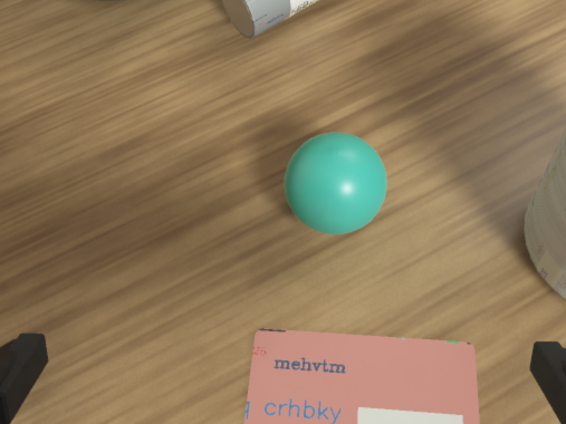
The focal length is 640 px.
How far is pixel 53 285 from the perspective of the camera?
0.905 ft

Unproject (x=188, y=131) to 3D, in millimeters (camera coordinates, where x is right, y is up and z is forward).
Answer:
(-47, 40, 315)

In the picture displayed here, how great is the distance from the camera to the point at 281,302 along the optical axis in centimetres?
26.4

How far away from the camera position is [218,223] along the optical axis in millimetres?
286

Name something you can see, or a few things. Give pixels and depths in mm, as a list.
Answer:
- ball (335, 183): 246 mm
- card (361, 404): 240 mm

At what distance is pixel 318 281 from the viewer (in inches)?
10.55

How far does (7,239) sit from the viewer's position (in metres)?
0.29

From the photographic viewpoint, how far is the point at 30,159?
313 mm

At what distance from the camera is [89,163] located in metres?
0.31

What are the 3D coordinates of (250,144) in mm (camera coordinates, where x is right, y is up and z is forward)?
(-16, 33, 308)

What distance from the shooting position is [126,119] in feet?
1.06

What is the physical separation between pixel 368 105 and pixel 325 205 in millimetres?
88

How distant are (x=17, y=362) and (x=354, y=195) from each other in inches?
5.84

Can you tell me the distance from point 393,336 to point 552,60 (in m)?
0.17
